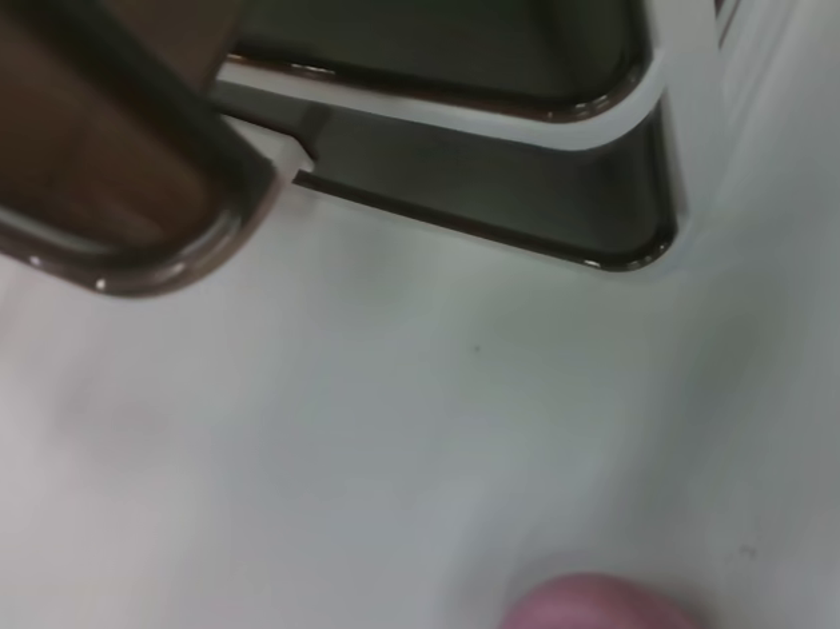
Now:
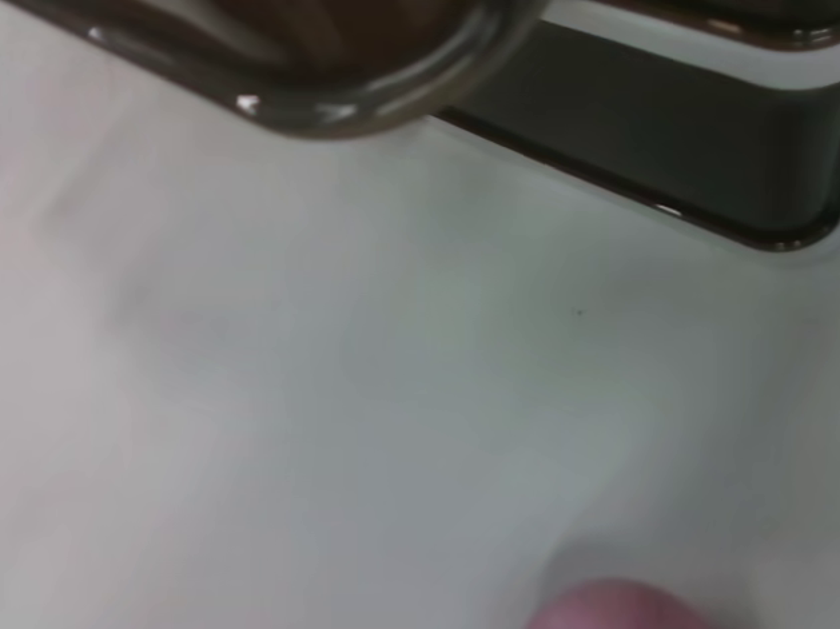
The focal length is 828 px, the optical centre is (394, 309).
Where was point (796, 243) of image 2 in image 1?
[647, 259]
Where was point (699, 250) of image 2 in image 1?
[566, 278]
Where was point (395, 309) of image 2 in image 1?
[314, 370]
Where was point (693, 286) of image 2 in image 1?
[566, 310]
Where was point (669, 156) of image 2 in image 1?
[519, 206]
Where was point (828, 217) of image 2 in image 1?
[664, 235]
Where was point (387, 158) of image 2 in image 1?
[287, 234]
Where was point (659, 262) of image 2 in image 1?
[534, 293]
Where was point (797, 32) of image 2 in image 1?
[577, 107]
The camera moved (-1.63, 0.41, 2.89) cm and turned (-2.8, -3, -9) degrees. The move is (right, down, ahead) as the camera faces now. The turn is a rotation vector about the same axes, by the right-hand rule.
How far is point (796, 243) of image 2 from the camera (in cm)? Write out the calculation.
Same point in image 1: (647, 259)
Lens distortion: small
With the camera's turn undone = (647, 259) rotated by (2.8, 3, 9) degrees = (704, 262)
Parallax in x = 704 - 796 = -92 px
Pixels from centre = 704 - 394 = 310 px
Depth = (focal length * move right - pixels from centre * move ahead) / parallax = (828 * (-1.63) - 310 * 2.89) / (-92) = (-1349.64 - 895.9) / (-92) = -2245.54 / (-92) = 24.4 cm
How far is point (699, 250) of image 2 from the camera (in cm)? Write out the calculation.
Same point in image 1: (566, 278)
Lens distortion: small
With the camera's turn undone = (566, 278) rotated by (2.8, 3, 9) degrees = (618, 268)
Parallax in x = 618 - 699 = -81 px
Pixels from centre = 618 - 394 = 224 px
Depth = (focal length * move right - pixels from centre * move ahead) / parallax = (828 * (-1.63) - 224 * 2.89) / (-81) = (-1349.64 - 647.36) / (-81) = -1997 / (-81) = 24.7 cm
